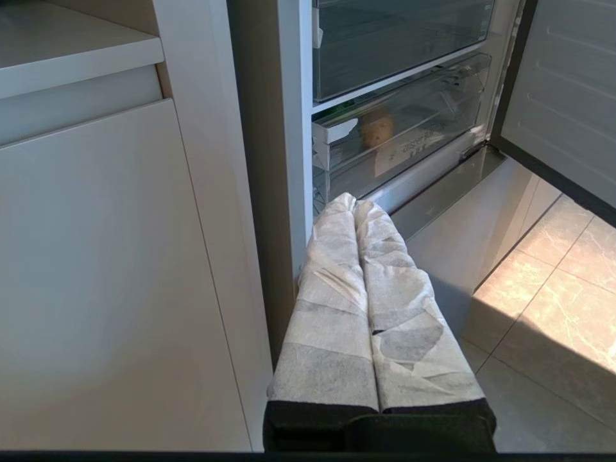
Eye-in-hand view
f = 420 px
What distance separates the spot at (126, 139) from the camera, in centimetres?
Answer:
It's roughly 35.7 centimetres from the lens.
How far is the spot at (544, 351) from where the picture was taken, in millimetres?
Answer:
The depth is 1417 millimetres.
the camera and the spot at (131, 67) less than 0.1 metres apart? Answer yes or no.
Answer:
No
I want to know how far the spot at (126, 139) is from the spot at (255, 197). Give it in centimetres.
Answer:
20.2 centimetres or so.
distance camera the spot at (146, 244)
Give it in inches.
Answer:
The spot at (146, 244) sits about 16.3 inches away.
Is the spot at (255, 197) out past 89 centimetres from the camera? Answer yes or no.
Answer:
No
